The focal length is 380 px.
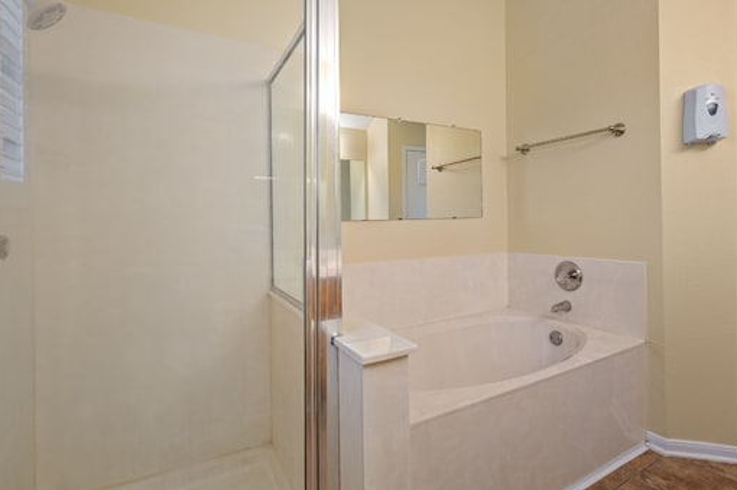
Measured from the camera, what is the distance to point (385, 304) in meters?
2.08

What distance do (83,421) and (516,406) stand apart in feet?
5.41

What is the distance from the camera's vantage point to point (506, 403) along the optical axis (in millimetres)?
1324

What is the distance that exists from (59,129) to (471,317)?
2.15 meters

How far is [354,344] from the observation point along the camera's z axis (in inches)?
43.7

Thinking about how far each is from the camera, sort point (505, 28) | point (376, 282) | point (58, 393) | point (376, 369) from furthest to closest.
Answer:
point (505, 28)
point (376, 282)
point (58, 393)
point (376, 369)

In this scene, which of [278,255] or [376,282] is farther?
[376,282]

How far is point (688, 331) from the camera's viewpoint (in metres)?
1.68

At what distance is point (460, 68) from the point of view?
2271 mm

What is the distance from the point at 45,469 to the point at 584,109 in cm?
289

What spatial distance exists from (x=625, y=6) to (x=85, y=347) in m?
2.87

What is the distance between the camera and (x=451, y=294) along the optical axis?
2293 millimetres

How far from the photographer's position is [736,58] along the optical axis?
1.52m

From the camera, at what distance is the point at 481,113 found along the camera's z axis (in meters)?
2.37

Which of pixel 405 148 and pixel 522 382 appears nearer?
pixel 522 382

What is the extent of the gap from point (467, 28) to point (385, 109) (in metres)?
0.85

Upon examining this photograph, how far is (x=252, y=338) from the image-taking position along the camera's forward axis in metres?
1.76

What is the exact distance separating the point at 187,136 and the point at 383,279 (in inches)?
46.1

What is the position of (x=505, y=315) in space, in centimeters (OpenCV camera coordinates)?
(83, 42, 228)

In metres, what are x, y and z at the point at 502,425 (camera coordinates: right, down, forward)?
(0.46, 0.62, 1.31)

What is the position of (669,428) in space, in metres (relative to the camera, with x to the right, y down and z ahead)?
(1.39, 0.84, 1.72)

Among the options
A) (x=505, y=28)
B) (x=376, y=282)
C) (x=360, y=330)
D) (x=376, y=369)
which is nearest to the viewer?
(x=376, y=369)
